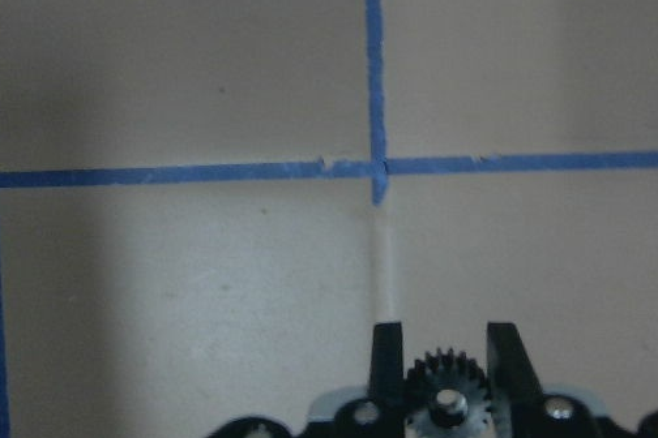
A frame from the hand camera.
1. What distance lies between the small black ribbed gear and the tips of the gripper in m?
0.009 m.
